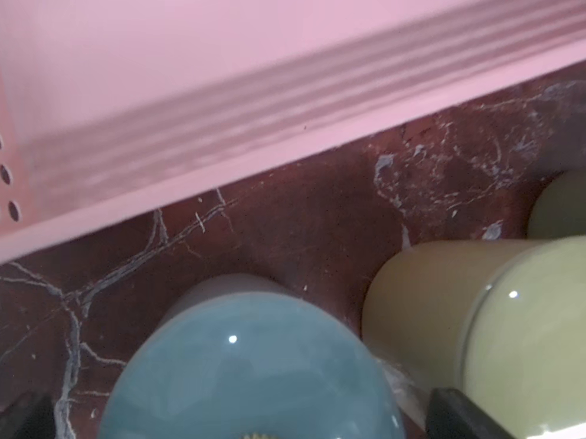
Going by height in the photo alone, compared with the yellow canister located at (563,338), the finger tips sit lower.
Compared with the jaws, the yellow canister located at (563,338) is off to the right.
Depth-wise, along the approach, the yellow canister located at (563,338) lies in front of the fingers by 0.5in.
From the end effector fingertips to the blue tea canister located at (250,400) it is 0.7in.
